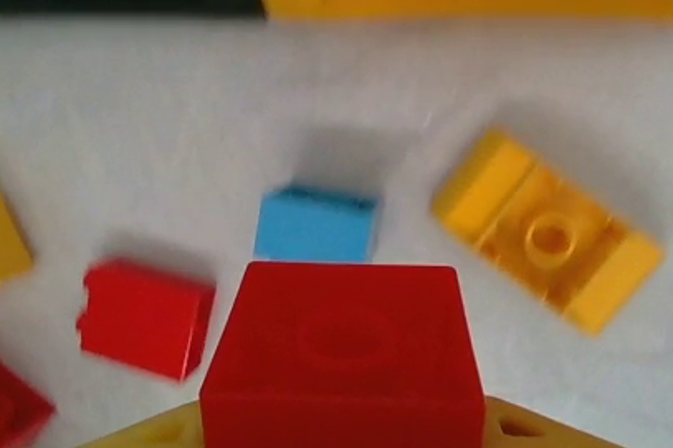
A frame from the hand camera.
Is the yellow lego at x=531, y=224 too wide to fit in a gripper that opens to 1 centimetre? Write 1 for yes and 0 for no.
1

So in this shot, is the yellow lego at x=531, y=224 right or left of the blue brick at x=311, y=225?
Right.

